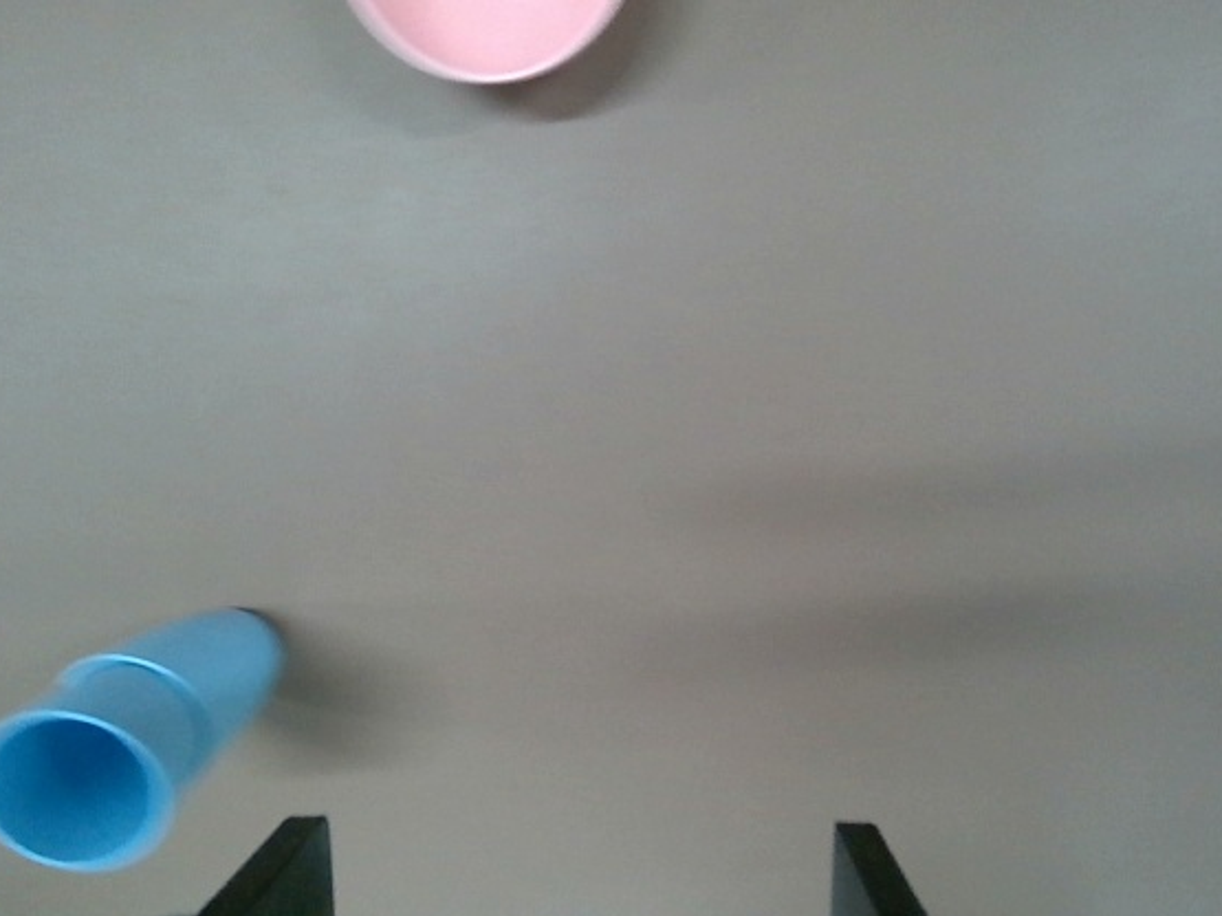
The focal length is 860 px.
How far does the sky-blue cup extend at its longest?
It's about 171 millimetres long.
